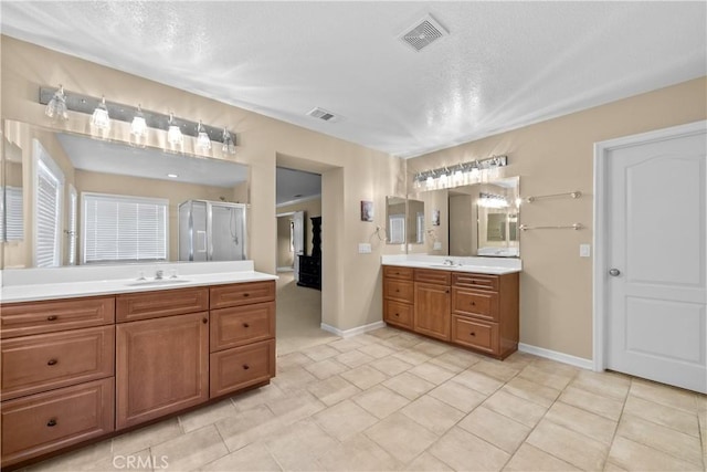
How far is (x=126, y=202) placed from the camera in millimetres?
2299

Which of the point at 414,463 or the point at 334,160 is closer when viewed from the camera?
the point at 414,463

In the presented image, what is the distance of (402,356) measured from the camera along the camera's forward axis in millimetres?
3107

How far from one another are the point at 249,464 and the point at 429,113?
311 centimetres

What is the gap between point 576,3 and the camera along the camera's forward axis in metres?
1.63

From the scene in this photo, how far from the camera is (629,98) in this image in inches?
103

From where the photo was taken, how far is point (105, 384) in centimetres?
175

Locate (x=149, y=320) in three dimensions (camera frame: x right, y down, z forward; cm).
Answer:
(-129, 53, 190)

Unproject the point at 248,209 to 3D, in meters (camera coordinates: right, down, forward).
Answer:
(-0.99, -0.25, 2.83)

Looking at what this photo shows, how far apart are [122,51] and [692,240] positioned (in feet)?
14.6

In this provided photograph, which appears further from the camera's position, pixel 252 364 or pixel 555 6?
pixel 252 364

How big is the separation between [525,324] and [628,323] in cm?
83

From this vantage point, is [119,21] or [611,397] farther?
[611,397]

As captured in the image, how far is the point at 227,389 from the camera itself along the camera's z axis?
85.7 inches

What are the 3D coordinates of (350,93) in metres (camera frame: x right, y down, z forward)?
(-0.02, -1.25, 2.63)

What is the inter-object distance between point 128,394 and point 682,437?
3382 millimetres

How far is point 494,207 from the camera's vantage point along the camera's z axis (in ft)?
11.6

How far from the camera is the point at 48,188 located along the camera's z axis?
2.01 m

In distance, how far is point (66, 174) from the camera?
2.09 metres

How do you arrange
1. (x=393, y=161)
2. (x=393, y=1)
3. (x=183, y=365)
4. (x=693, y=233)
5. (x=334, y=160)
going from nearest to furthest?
(x=393, y=1), (x=183, y=365), (x=693, y=233), (x=334, y=160), (x=393, y=161)

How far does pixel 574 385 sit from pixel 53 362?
11.8ft

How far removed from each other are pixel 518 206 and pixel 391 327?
2190 mm

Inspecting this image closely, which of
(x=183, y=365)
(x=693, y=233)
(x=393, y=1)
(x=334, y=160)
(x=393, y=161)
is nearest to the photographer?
(x=393, y=1)
